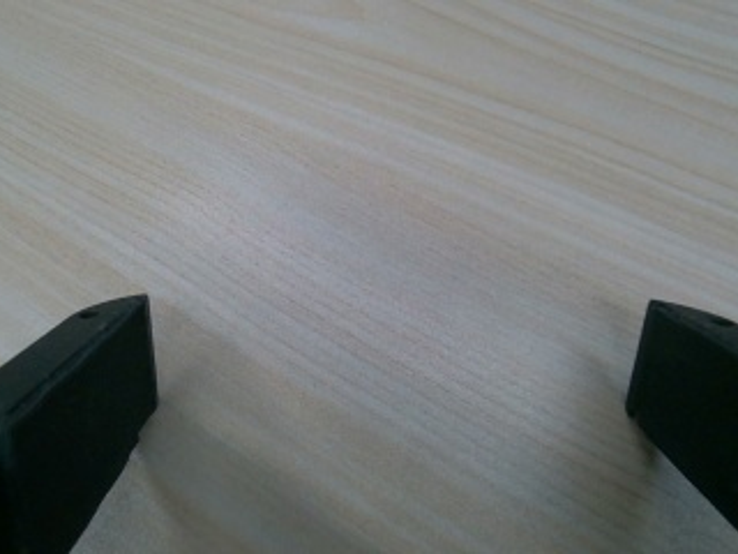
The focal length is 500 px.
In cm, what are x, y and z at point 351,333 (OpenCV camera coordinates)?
(-0.5, 1.4, 12.6)

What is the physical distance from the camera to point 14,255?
0.443 ft

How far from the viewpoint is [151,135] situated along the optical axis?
0.498 ft

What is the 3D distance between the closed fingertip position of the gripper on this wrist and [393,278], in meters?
0.021

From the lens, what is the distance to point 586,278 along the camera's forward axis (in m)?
0.133

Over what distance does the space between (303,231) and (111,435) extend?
0.075m

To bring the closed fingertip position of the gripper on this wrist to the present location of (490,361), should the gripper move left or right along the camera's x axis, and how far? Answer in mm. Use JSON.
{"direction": "right", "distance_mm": 27}

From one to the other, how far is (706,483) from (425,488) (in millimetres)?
53

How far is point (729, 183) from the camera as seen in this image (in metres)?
0.145

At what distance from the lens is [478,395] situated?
12.0 centimetres

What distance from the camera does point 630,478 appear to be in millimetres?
114

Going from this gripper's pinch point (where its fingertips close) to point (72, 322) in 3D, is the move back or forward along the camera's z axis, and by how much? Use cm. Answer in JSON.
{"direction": "back", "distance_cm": 3.6}

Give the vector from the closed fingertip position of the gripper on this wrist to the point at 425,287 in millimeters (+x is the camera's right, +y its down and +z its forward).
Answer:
(12, -4, 18)

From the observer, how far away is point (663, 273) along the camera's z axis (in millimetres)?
134

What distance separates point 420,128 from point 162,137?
79mm

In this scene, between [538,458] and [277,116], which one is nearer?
[538,458]

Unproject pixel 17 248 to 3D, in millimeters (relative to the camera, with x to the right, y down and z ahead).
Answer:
(-100, -8, 136)

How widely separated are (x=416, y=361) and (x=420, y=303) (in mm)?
15

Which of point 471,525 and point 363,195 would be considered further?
point 363,195

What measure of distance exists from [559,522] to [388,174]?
0.097 m

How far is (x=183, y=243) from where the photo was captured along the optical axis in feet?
0.445

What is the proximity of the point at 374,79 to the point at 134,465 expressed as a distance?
0.428 ft

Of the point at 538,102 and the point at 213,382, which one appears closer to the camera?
the point at 213,382

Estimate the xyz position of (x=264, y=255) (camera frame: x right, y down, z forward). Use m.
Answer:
(-0.029, -0.006, 0.135)

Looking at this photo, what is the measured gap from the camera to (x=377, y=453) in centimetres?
11.4
